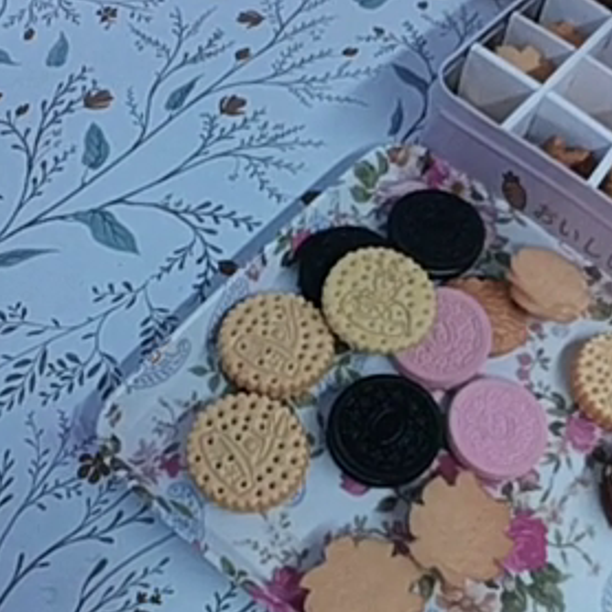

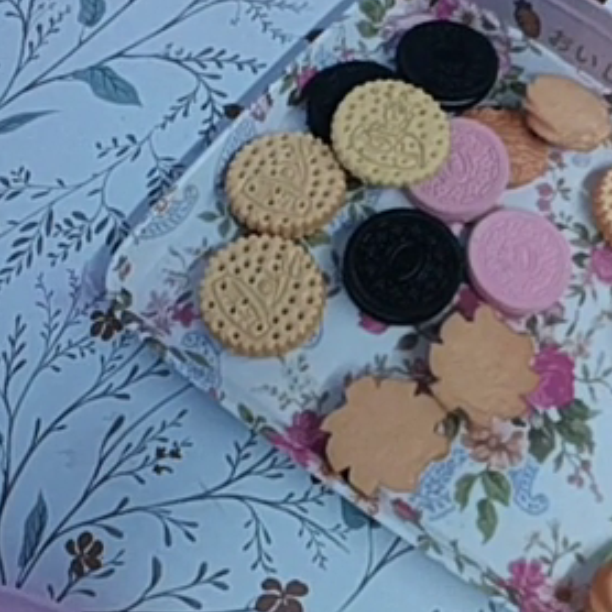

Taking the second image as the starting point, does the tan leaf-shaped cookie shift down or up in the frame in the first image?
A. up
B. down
B
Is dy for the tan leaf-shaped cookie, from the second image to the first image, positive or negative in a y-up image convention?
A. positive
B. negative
B
